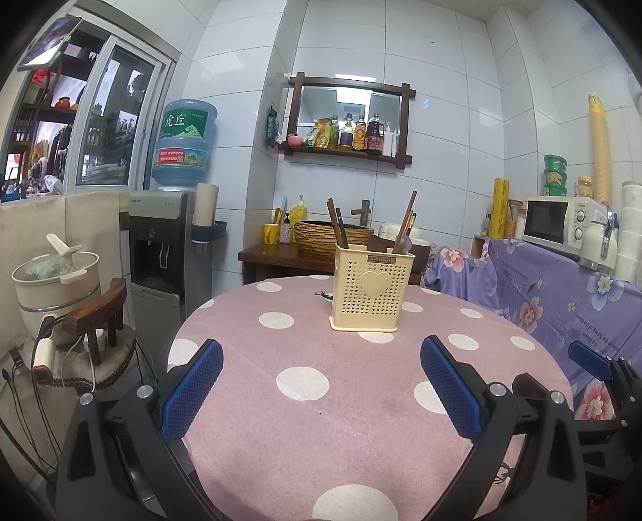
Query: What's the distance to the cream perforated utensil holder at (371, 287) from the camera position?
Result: Approx. 16.9 inches.
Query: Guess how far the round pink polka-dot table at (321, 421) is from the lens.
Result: Approx. 9.0 inches.
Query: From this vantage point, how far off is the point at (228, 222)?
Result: Approx. 41.8 inches.
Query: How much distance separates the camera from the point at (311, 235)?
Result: Approx. 40.8 inches.
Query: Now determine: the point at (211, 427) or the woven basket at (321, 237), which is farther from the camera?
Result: The woven basket at (321, 237).
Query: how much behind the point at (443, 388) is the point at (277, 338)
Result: Approx. 12.3 inches.
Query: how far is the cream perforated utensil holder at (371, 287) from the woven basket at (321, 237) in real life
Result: Approx. 24.3 inches.
